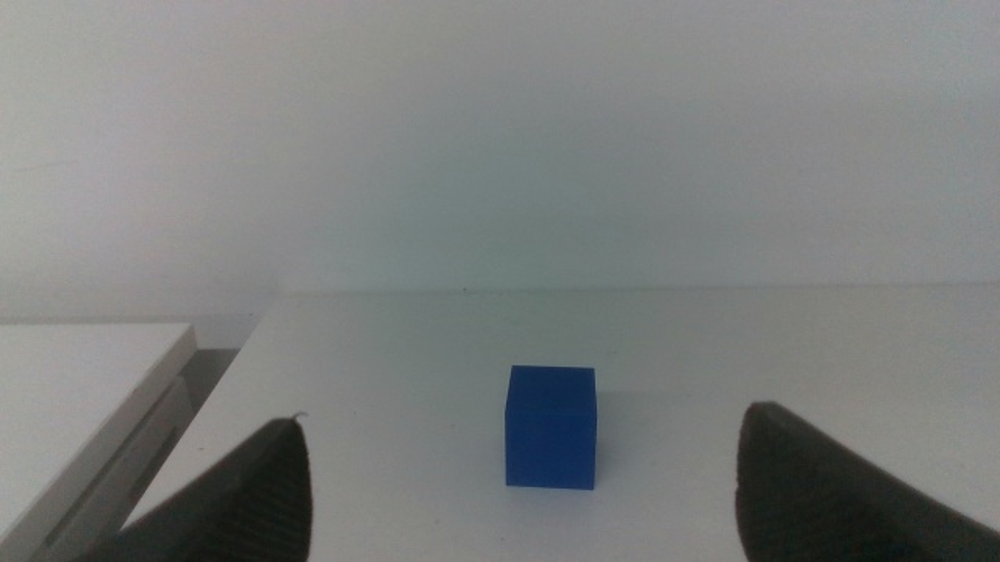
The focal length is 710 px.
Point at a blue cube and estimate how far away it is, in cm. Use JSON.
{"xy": [550, 428], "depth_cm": 38.4}
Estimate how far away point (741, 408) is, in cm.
47.4
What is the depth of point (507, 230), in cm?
62.4
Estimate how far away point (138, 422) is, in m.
0.508
